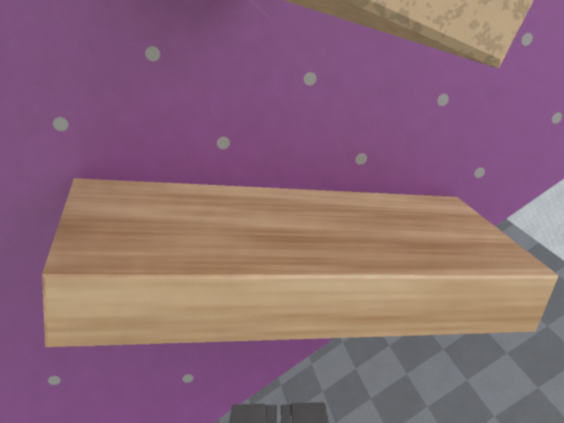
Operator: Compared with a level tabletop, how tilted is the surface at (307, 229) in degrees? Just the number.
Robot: 90
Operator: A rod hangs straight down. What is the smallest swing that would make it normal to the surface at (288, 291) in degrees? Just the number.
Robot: 0
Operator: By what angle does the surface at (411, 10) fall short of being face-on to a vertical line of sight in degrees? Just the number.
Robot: 0
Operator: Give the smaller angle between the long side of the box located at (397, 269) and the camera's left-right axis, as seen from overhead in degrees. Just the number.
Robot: 8
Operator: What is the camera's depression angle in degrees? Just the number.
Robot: 61
